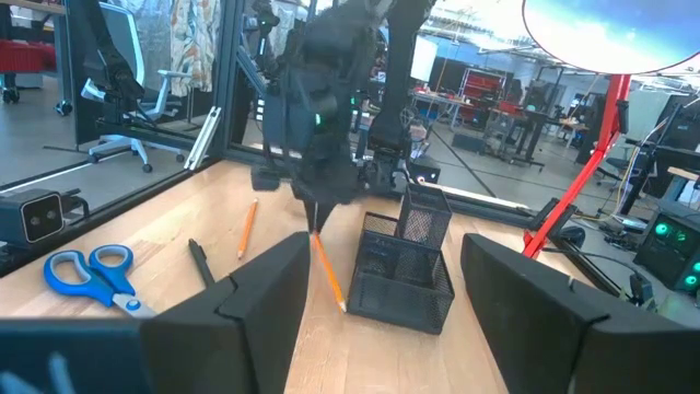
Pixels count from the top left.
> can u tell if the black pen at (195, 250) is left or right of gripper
left
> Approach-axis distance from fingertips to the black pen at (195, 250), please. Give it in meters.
0.284
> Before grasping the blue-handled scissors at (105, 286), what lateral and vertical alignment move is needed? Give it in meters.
left: 0.248, down: 0.148
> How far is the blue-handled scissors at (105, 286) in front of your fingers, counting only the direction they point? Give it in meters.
0.193
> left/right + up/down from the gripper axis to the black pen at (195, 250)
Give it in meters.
left: 0.198, down: 0.159
